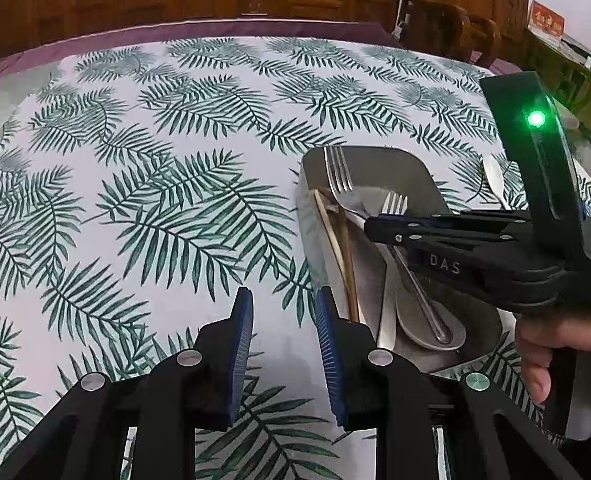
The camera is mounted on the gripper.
The scene depth at the desk @ (87,185) is 0.30 metres.
The range from the camera to point (312,110) is 0.42 metres.
The real-world distance between point (430,120) and the desk @ (87,185) is approximately 0.49 metres.
Between point (339,3) and point (430,120), the greater distance from the camera belongs to point (339,3).
For point (511,118) versus point (379,225), the deeper object is point (379,225).
Measured from the camera, the closer of point (254,49) and point (67,204) is point (67,204).
